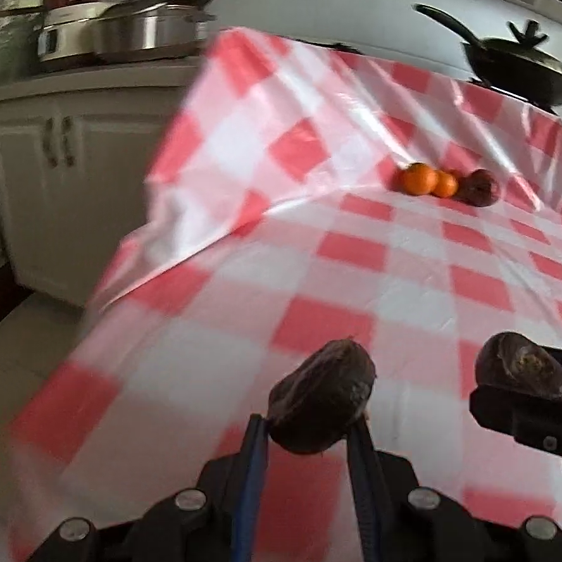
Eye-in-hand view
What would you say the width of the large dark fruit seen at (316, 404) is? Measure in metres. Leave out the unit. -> 0.023
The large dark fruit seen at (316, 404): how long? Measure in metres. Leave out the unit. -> 0.037
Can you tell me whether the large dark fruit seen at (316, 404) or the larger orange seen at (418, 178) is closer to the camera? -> large dark fruit
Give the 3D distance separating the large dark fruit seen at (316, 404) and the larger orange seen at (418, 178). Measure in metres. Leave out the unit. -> 0.425
